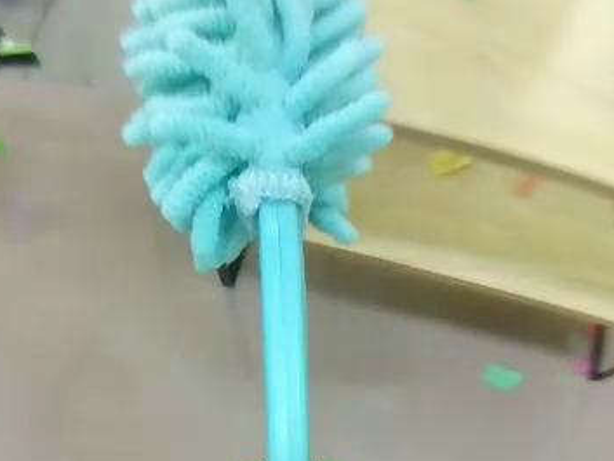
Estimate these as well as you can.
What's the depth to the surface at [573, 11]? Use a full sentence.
The estimated depth of the surface at [573, 11] from the camera is 35.6 centimetres.
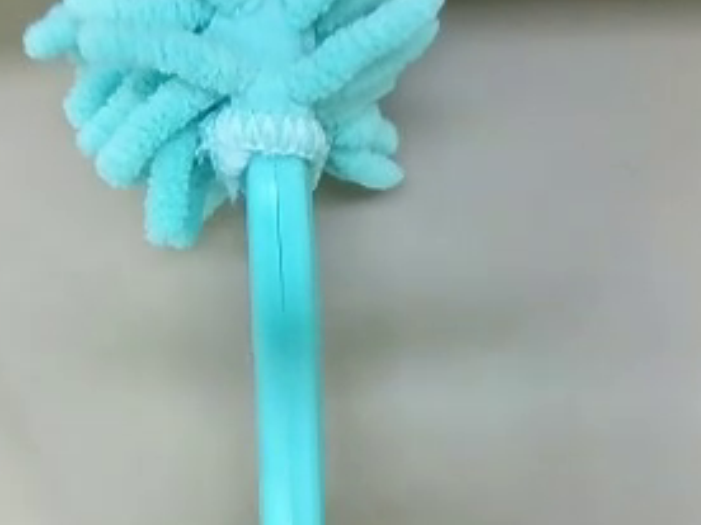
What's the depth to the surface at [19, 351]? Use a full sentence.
The estimated depth of the surface at [19, 351] from the camera is 22.2 centimetres.
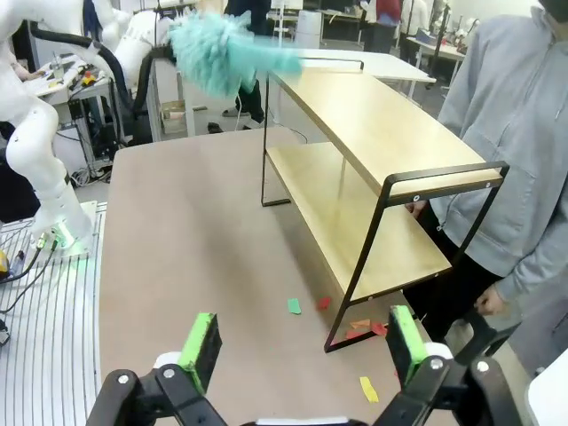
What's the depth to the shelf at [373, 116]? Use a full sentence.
The estimated depth of the shelf at [373, 116] from the camera is 42.6 centimetres.
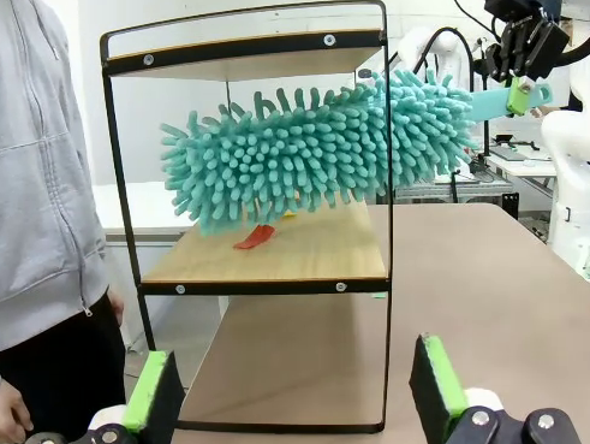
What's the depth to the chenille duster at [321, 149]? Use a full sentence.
The estimated depth of the chenille duster at [321, 149] from the camera is 34.4 centimetres.
